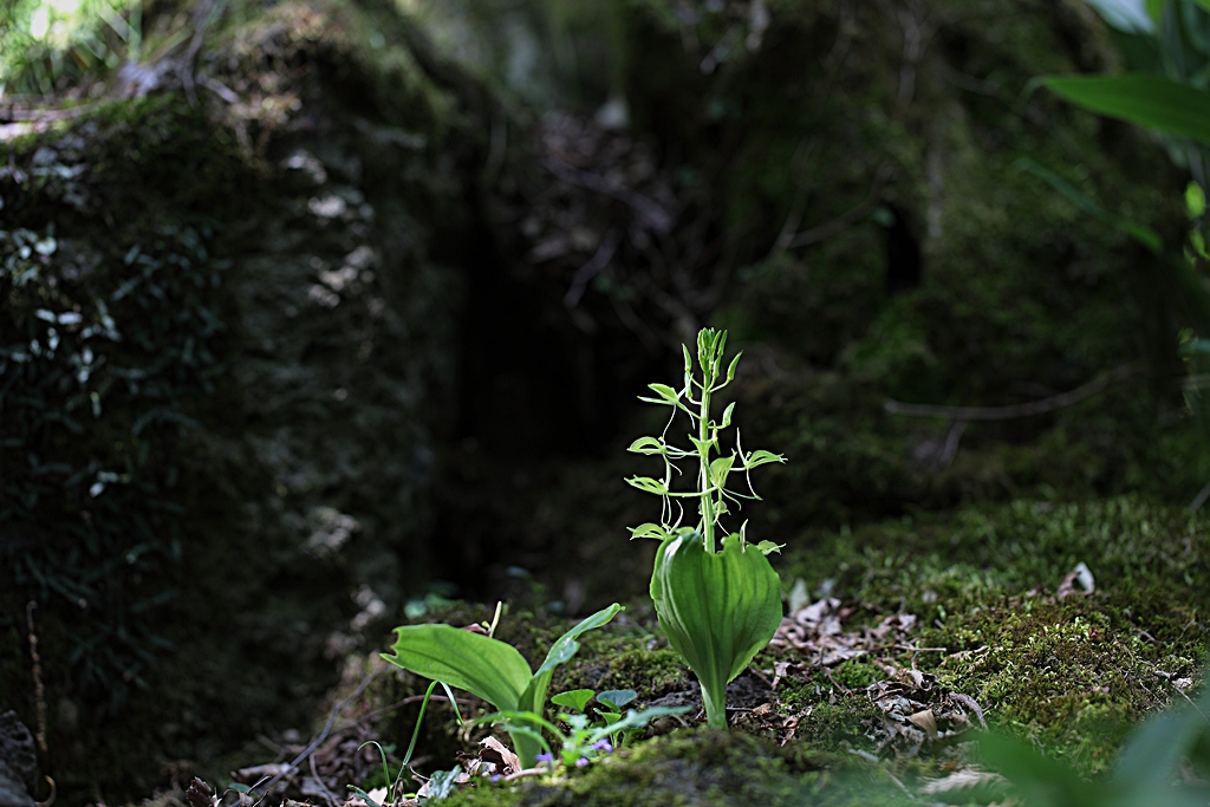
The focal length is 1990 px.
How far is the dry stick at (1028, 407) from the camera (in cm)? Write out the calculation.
Edges: (885, 409), (1139, 370)
True size ~ 13.9 cm
Size in pixels = sqrt((1139 - 885)**2 + (409 - 370)**2) = 257 px
Distance = focal length * true size / size in pixels = 1990 * 13.9 / 257 = 107.6 cm
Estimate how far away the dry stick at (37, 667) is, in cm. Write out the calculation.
Edges: (32, 601), (43, 752)
True size ~ 6.5 cm
Size in pixels = sqrt((43 - 32)**2 + (752 - 601)**2) = 151 px
Distance = focal length * true size / size in pixels = 1990 * 6.5 / 151 = 85.7 cm
